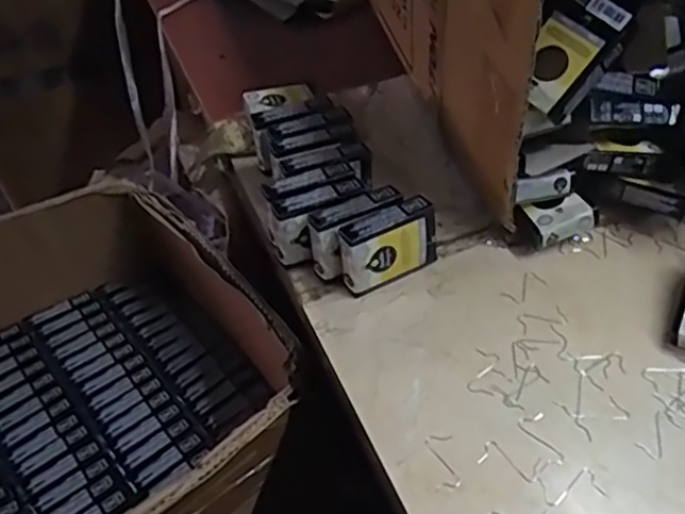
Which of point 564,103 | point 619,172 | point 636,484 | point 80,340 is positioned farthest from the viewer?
point 80,340

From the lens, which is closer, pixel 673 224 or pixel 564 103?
pixel 564 103

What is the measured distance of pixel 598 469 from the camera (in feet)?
1.289

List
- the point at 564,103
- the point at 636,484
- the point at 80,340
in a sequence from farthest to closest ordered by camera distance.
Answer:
1. the point at 80,340
2. the point at 564,103
3. the point at 636,484

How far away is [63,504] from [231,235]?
15.68 inches

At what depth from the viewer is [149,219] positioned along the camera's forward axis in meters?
0.736

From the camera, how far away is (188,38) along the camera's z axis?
3.105 ft

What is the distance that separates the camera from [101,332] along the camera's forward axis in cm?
72.1

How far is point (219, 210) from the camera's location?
0.946m

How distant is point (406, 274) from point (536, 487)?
18.5 centimetres

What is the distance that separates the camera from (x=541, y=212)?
51.5cm

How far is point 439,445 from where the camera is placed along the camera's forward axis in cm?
41.4

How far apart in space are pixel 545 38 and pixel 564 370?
233 mm

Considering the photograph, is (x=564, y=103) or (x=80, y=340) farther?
(x=80, y=340)

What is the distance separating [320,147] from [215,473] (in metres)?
0.260

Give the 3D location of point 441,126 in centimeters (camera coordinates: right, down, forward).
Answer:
(9.5, -12.5, 63.0)

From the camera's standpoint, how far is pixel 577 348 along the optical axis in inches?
17.98

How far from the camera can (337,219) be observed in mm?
483

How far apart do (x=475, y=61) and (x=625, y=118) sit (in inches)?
4.83

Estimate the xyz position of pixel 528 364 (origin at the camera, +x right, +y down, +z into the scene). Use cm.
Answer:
(12.8, 7.4, 45.1)

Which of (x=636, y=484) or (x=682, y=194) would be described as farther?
(x=682, y=194)

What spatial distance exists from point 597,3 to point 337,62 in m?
0.479

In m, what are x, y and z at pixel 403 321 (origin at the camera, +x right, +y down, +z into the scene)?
(0.045, 0.047, 0.485)
